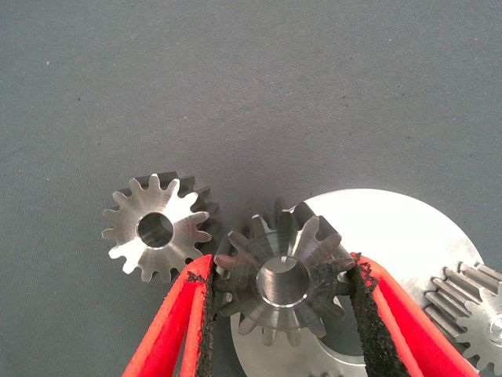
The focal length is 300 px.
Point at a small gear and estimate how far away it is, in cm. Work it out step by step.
Pixel: (155, 232)
Endpoints: (114, 259), (201, 189)
Apparent size = √((201 - 114)² + (259 - 189)²) = 112 px
True size ≈ 5.1 cm
Distance from the camera = focal length × true size / apparent size = 300 × 5.1 / 112 = 13.7 cm
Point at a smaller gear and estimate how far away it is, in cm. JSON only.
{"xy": [466, 308], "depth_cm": 12.9}
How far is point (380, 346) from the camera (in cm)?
7.0
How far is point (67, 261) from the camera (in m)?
0.17
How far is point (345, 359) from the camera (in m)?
0.16
